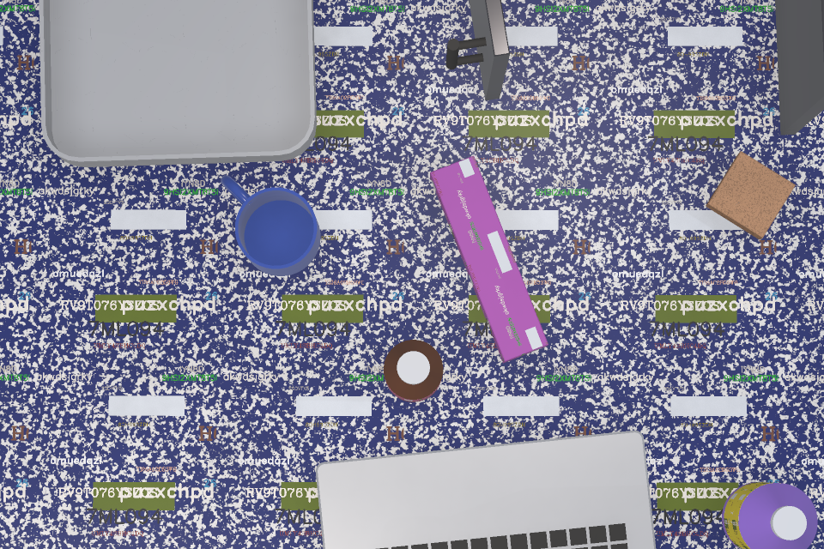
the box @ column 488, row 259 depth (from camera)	2.19 meters
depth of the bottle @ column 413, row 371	2.08 meters
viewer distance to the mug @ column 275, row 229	2.23 meters
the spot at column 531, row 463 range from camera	2.20 meters
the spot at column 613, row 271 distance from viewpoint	2.23 meters
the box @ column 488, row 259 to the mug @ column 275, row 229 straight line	0.21 meters
